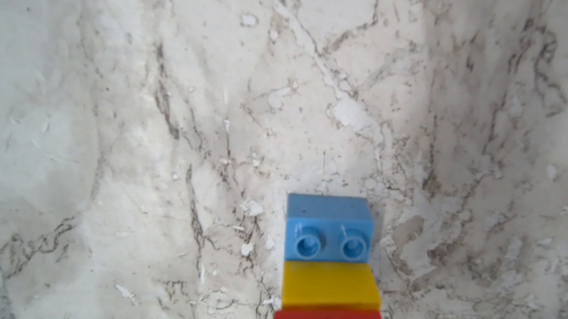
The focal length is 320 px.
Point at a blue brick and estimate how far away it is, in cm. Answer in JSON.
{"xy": [328, 222], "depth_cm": 11.3}
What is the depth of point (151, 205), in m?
0.126
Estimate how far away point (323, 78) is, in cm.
11.4
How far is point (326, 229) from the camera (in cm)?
11.3
